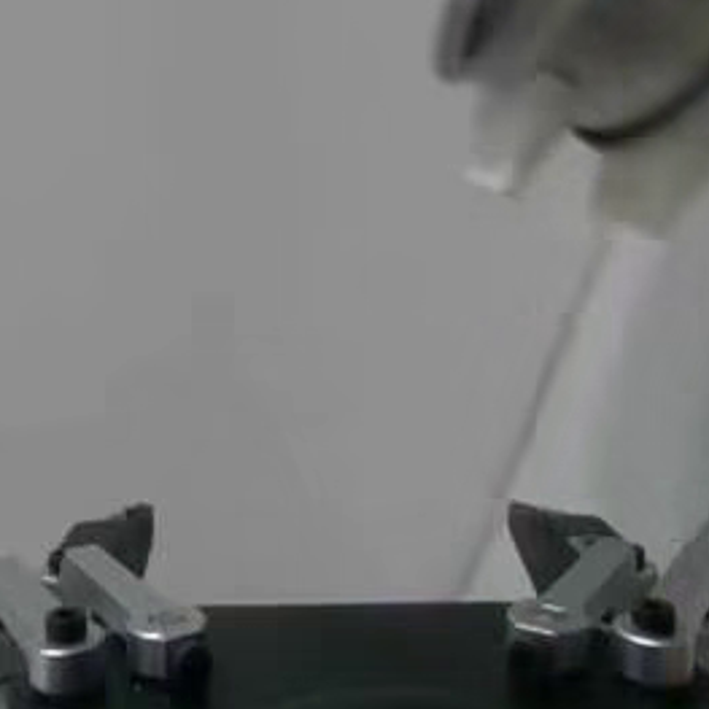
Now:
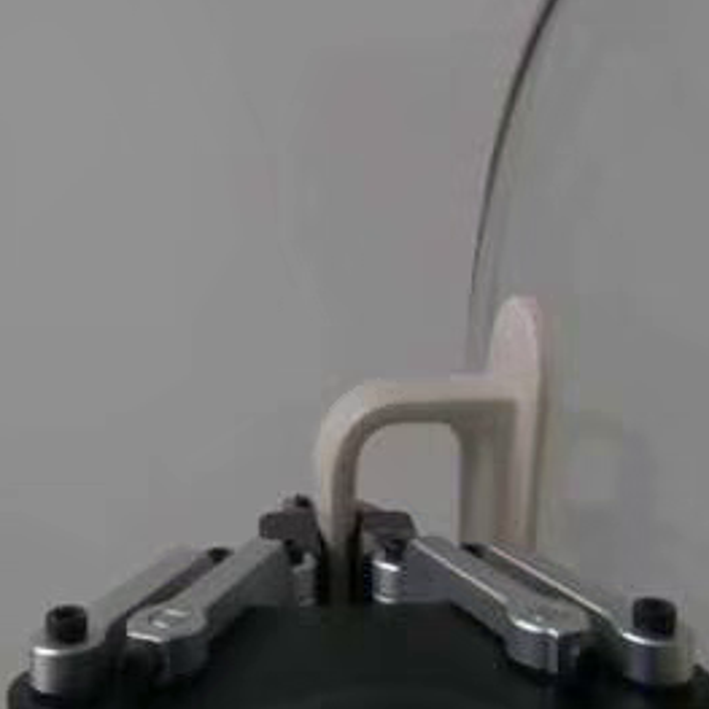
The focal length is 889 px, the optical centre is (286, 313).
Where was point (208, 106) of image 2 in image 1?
out of view
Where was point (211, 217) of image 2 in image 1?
[38, 44]
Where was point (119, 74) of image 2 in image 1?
out of view
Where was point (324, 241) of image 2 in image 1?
[126, 95]
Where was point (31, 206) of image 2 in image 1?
out of view
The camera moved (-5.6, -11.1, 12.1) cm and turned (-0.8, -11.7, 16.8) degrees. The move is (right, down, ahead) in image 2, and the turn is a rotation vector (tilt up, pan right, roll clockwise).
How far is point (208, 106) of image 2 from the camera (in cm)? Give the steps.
In image 1: out of view, so can't triangulate
Depth ≈ 59.0 cm
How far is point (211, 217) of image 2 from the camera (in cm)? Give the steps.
In image 1: (38, 44)
Lens distortion: small
Without the rotation = (38, 44) rotated by (0.8, 11.7, -16.8) degrees = (157, 97)
Parallax in y = 97 − 217 = -120 px
Pixels from centre = 97 − 313 = -216 px
Depth = (focal length × move down − pixels from centre × move ahead) ÷ parallax = (889 × (-11.1) − (-216) × 12.1) ÷ (-120) = (-9867.9 − (-2613.6)) ÷ (-120) = -7254.3 ÷ (-120) = 60.5 cm
